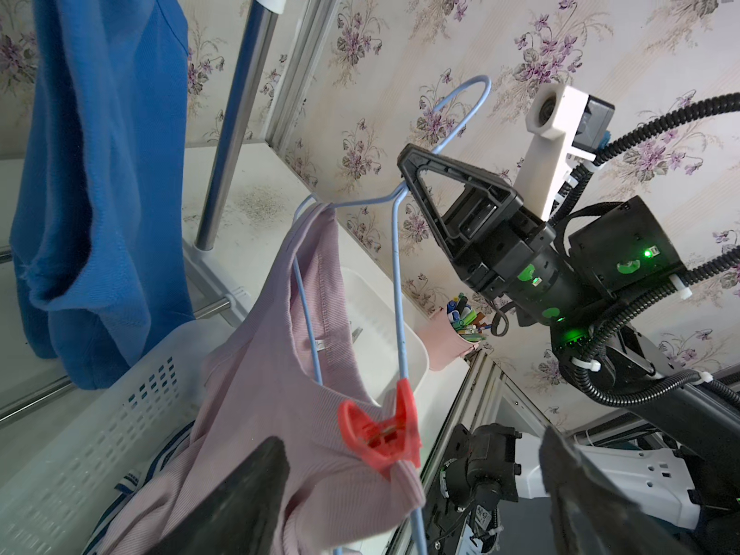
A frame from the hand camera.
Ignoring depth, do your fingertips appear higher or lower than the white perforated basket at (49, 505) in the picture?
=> higher
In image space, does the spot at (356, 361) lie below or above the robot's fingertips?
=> above
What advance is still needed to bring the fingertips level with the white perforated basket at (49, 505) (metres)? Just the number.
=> 0.076
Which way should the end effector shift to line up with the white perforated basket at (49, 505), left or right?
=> left
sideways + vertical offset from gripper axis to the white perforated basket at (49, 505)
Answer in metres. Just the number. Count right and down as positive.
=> [-0.282, 0.169]
